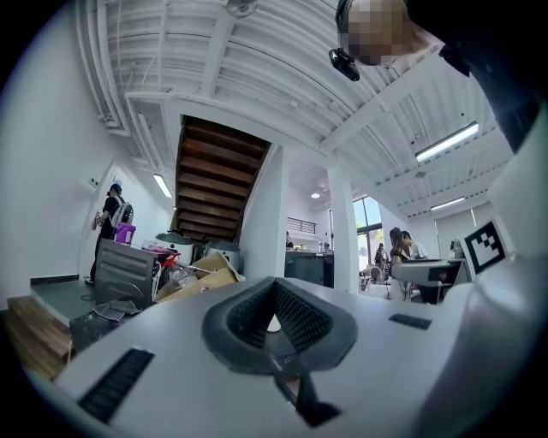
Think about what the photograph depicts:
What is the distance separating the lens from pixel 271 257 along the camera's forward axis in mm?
1278

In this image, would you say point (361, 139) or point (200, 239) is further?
point (200, 239)

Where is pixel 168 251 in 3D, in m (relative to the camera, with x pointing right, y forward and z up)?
(-0.961, 0.962, -0.315)

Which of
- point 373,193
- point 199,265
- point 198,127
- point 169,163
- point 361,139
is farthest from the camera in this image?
point 373,193

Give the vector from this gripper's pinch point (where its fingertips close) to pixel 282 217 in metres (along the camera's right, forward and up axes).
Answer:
(0.075, 1.210, 0.042)

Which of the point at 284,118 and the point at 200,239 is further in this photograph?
the point at 200,239

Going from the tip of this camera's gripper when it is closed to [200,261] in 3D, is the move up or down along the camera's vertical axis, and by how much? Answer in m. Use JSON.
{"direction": "down", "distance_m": 0.367}

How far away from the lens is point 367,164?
2009 millimetres

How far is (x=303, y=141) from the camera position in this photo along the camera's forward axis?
1.51 meters

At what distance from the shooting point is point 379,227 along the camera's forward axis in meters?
5.32

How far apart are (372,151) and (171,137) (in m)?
3.12

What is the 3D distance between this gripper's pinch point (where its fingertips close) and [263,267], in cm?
139.3

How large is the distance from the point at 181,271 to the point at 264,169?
197.1 cm

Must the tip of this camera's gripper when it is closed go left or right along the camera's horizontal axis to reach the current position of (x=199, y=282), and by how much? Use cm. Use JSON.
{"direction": "left", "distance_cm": 46.2}

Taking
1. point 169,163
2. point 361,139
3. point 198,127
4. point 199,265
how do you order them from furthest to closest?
point 169,163 > point 361,139 > point 198,127 > point 199,265

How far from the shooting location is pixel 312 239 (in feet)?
21.06

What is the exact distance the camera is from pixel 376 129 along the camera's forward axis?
1330 mm

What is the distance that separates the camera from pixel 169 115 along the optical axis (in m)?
1.06

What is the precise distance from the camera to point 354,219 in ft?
5.18

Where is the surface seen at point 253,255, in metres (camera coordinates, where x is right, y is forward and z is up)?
(-0.285, 1.771, -0.550)

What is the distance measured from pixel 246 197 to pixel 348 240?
1723 millimetres

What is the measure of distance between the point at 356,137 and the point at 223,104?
1.82 meters

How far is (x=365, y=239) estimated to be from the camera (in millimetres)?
5900

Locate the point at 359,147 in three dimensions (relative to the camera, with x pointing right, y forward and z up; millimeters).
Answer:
(1361, 1703, 1107)

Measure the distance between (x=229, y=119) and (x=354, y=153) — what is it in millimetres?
1943

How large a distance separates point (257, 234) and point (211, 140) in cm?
149.2

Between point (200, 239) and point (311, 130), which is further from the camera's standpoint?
point (200, 239)
